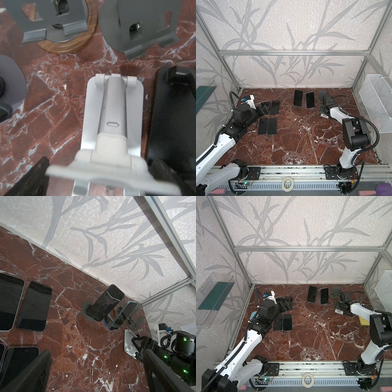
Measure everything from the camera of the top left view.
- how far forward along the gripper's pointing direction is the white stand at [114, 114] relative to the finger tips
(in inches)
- Roughly 0.8 inches.
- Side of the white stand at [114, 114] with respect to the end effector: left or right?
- Pretty sure it's right.
